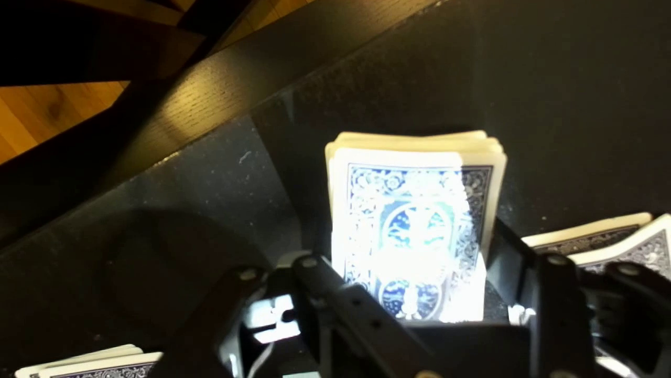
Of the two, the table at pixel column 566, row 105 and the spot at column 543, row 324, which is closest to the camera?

The spot at column 543, row 324.

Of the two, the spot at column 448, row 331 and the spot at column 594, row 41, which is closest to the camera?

The spot at column 448, row 331.

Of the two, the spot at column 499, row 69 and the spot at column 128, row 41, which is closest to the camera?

The spot at column 499, row 69.

